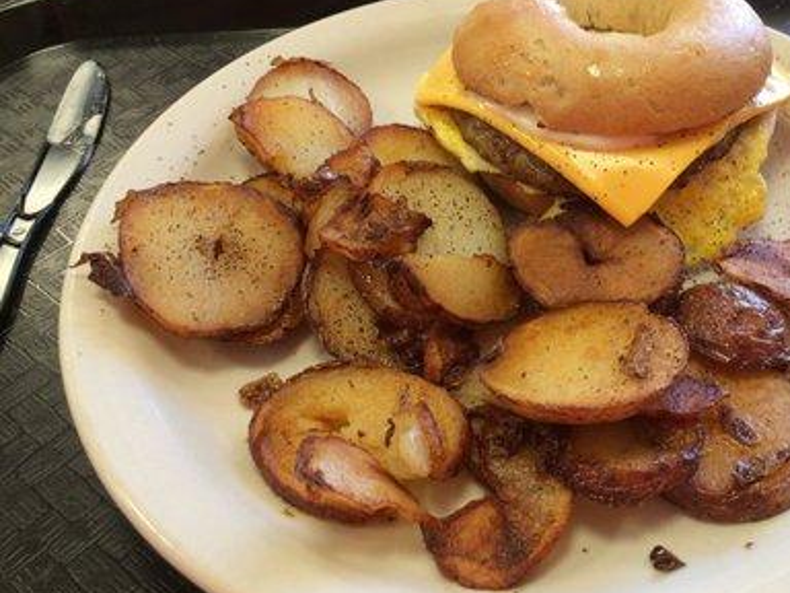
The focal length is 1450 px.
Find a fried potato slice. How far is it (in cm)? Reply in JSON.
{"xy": [206, 258], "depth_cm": 39.9}
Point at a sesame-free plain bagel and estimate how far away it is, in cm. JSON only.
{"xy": [618, 54], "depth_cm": 42.9}
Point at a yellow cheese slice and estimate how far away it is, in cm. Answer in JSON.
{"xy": [593, 169], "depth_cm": 42.9}
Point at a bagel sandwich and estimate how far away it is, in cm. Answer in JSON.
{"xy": [614, 103], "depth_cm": 42.8}
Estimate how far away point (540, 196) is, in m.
0.45
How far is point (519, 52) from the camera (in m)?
0.44
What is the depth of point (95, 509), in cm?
38.1
